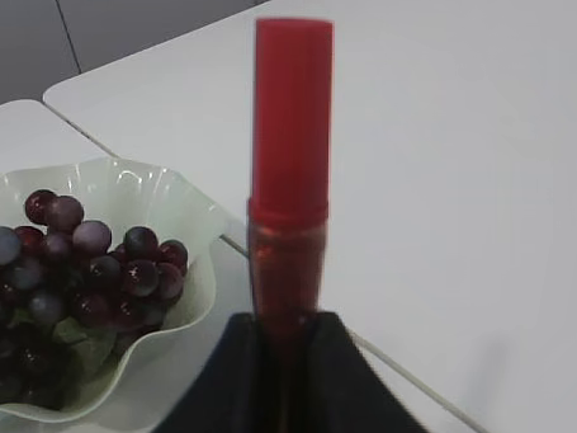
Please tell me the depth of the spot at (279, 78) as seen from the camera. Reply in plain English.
It's roughly 3.6 in from the lens.
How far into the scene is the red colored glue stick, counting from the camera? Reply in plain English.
3.8 in, roughly.
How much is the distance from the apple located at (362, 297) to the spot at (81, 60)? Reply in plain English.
I don't see an apple.
